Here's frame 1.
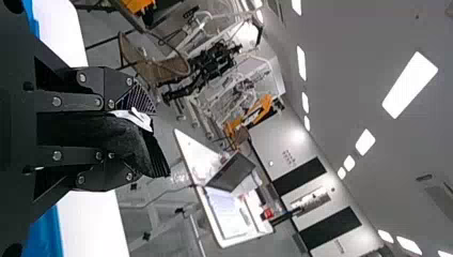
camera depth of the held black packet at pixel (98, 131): 0.14 m
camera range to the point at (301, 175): 8.18 m
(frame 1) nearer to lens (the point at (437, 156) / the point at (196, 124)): the point at (437, 156)
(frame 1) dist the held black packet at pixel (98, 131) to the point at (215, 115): 5.49 m
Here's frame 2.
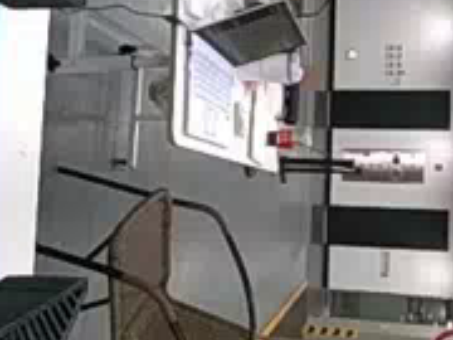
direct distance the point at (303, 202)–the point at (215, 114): 7.11 m
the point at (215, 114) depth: 1.44 m
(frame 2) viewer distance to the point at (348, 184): 9.45 m
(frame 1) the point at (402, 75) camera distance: 2.53 m
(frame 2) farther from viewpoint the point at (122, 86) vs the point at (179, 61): the point at (122, 86)
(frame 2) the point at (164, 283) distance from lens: 1.94 m
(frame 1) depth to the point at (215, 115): 5.61 m
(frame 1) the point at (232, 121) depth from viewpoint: 6.66 m
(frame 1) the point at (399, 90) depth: 2.70 m
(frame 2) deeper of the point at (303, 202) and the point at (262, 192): the point at (303, 202)
